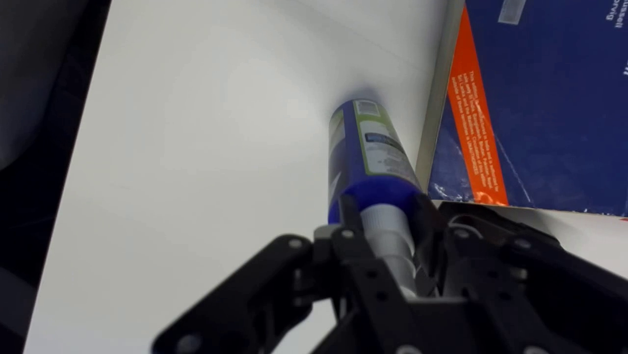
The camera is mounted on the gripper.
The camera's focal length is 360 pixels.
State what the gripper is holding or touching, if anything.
The gripper appears to be holding a blue bottle by its grey top.
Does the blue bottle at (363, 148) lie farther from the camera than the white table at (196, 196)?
no
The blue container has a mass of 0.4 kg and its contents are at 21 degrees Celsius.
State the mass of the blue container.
The blue container has a mass of 0.4 kg.
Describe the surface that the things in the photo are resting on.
They are on a smooth, plain white tabletop.
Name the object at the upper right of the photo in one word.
Book
